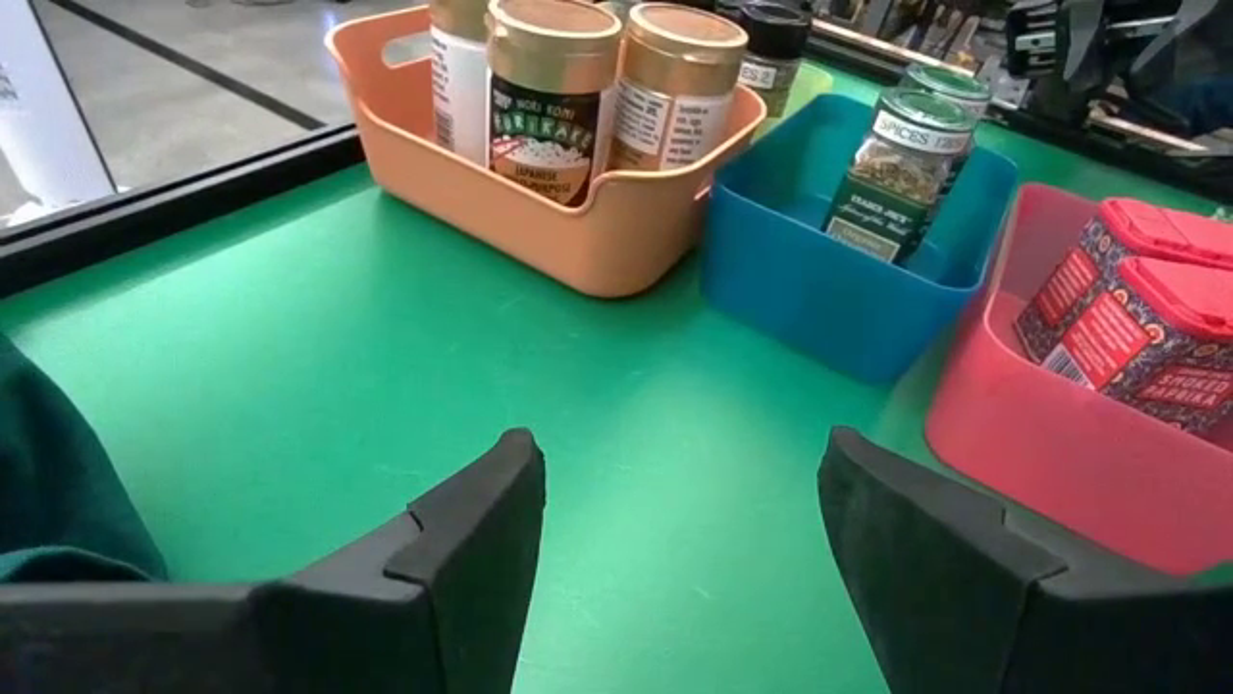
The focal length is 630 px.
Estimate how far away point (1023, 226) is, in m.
0.358
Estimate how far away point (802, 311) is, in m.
0.296
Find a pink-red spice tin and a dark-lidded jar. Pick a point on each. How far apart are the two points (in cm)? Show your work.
Pink-red spice tin: pixel (1137, 230), depth ~ 28.6 cm
Dark-lidded jar: pixel (918, 135), depth ~ 27.2 cm
Difference across the image ~ 11.6 cm
Depth difference = 28.6 - 27.2 = 1.4 cm
Distance = sqrt(difference across the image**2 + depth difference**2) = sqrt(11.6**2 + 1.4**2) = 11.7 cm
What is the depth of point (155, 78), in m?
2.231
